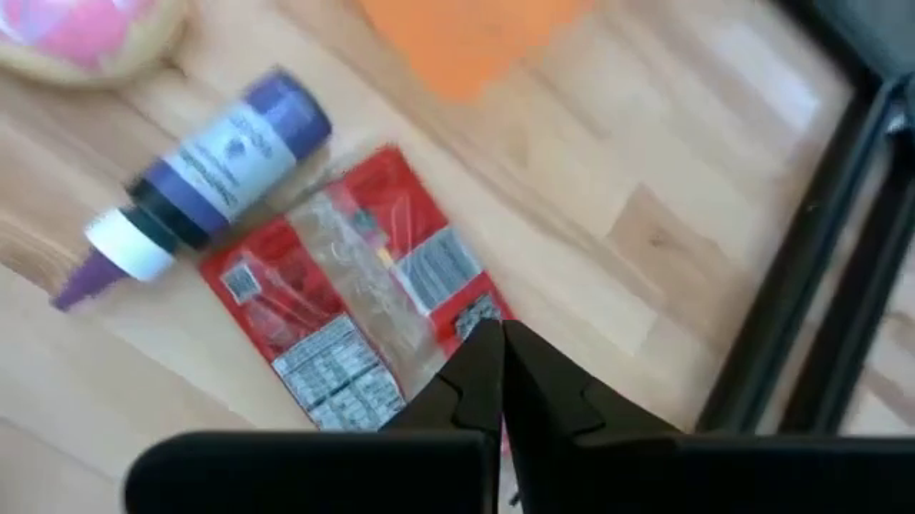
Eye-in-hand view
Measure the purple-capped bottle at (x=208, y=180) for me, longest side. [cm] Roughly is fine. 13
